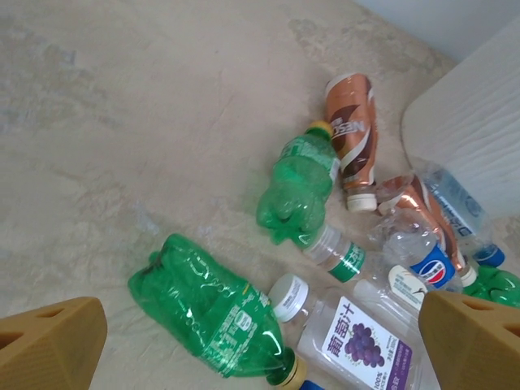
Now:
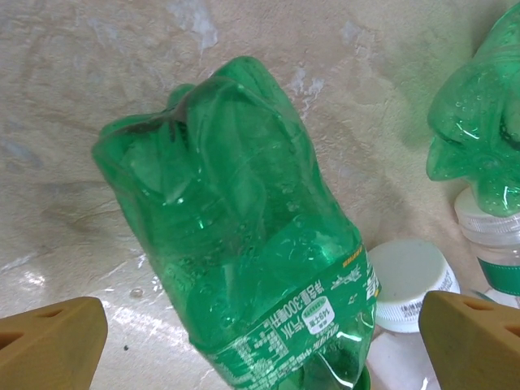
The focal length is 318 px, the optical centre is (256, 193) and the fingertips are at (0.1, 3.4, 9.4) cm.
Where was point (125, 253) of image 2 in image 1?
[149, 339]
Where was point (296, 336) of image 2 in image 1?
[237, 333]
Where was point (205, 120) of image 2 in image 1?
[167, 259]
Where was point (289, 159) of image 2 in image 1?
[201, 262]
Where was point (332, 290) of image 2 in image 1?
[244, 306]
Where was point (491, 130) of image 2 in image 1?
[276, 219]
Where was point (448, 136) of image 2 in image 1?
[267, 226]
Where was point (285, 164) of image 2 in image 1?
[200, 266]
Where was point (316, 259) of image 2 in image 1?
[229, 296]
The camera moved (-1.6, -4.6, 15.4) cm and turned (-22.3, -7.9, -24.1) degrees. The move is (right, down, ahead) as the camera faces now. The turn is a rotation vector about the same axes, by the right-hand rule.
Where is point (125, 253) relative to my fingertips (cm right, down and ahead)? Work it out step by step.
Same point in image 1: (149, 339)
Lens distortion: small
With the camera's turn undone = (149, 339) rotated by (22.3, 7.9, 24.1) degrees = (180, 166)
Shift in y = 166 - 253 = -87 px
Pixels from centre = 166 - 193 = -27 px
Depth = (focal length × move down - pixels from centre × move ahead) / shift = (318 × (-4.6) - (-27) × 15.4) / (-87) = (-1462.8 - (-415.8)) / (-87) = -1047 / (-87) = 12.0 cm
Right of the camera = (x - centre x) × depth / focal length = (125 - 256) × 12.0 / 318 = -4.9 cm
Down from the camera = (y - centre y) × depth / focal length = (253 - 193) × 12.0 / 318 = 2.3 cm
Offset = (right, down, depth) - fingertips = (-4.9, 2.3, 12.0) - (0.1, 3.4, 9.4) = (-5.0, -1.1, 2.6) cm
Between the fingers? no
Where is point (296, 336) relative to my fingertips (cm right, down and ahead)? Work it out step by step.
Same point in image 1: (237, 333)
Lens distortion: small
With the camera's turn undone = (237, 333) rotated by (22.3, 7.9, 24.1) degrees = (254, 195)
Shift in y = 195 - 336 = -141 px
Pixels from centre = 195 - 193 = 2 px
Depth = (focal length × move down - pixels from centre × move ahead) / shift = (318 × (-4.6) - 2 × 15.4) / (-141) = (-1462.8 - 30.8) / (-141) = -1493.6 / (-141) = 10.6 cm
Right of the camera = (x - centre x) × depth / focal length = (296 - 256) × 10.6 / 318 = 1.3 cm
Down from the camera = (y - centre y) × depth / focal length = (336 - 193) × 10.6 / 318 = 4.8 cm
Offset = (right, down, depth) - fingertips = (1.3, 4.8, 10.6) - (0.1, 3.4, 9.4) = (1.2, 1.4, 1.2) cm
Between the fingers? maybe
